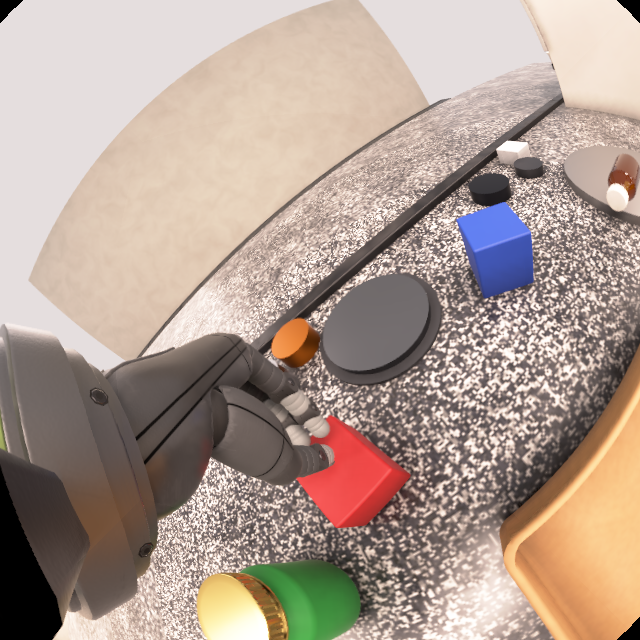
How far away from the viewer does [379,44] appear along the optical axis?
315.2 centimetres

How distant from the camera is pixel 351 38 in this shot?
298.3cm

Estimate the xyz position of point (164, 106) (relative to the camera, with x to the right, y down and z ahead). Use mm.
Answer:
(-2593, -3561, 2805)

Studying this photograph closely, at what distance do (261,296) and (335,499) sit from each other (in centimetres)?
36.5

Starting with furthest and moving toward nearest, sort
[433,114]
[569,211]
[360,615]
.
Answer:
1. [433,114]
2. [569,211]
3. [360,615]

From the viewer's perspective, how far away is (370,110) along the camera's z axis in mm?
3980

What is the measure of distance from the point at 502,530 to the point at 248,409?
0.439 feet

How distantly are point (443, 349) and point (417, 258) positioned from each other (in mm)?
123

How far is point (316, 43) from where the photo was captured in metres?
2.929

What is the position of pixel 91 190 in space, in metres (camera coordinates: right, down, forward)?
(-4.023, -2.280, 2.981)

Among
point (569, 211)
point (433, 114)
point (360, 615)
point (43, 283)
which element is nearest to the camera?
point (360, 615)

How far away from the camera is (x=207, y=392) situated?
0.223ft

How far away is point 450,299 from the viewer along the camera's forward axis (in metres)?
0.218

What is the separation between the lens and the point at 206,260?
451.1cm

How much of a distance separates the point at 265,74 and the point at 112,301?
16.844ft

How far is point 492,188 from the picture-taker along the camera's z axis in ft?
0.785

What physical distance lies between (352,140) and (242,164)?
2145mm

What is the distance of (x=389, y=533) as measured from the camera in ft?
0.425

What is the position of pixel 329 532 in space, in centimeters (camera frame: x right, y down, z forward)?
(0.7, 15.8, 15.1)

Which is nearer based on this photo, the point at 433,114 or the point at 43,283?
the point at 433,114

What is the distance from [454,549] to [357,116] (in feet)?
18.590

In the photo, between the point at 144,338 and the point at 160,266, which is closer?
the point at 160,266

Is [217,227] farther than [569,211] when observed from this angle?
Yes
